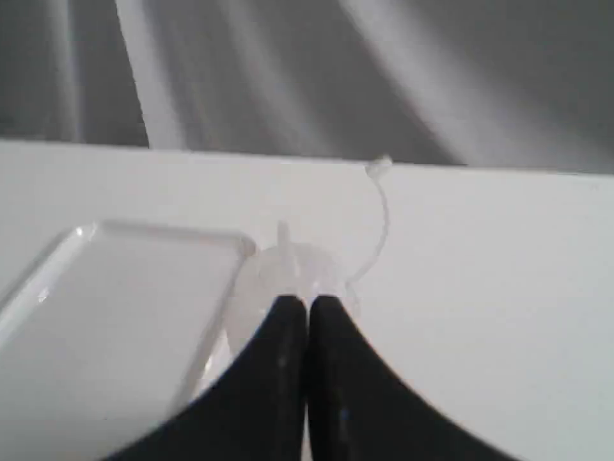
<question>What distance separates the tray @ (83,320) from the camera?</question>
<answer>approx. 0.475 m</answer>
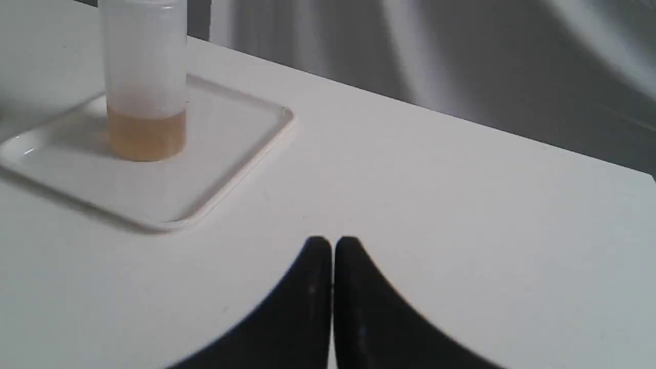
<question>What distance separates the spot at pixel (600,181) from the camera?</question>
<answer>approx. 0.594 m</answer>
